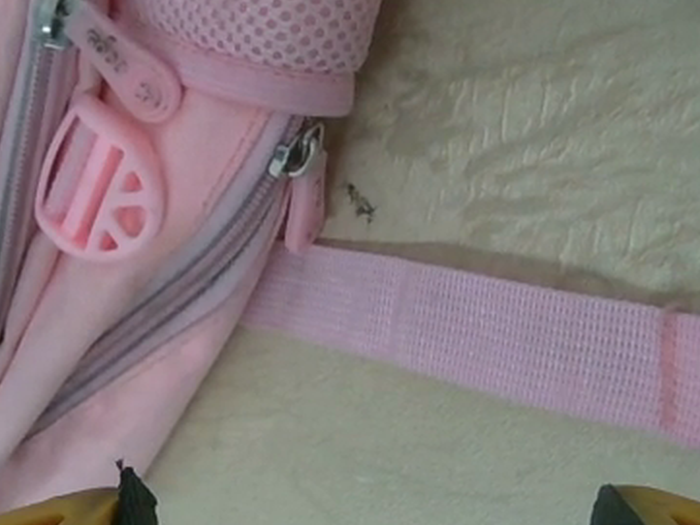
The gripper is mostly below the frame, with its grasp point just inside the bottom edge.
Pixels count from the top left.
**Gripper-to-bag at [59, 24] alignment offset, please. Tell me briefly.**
Approximately 7 centimeters left and 4 centimeters up.

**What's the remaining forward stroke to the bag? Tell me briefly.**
Roughly 11 centimeters ahead of the tips.

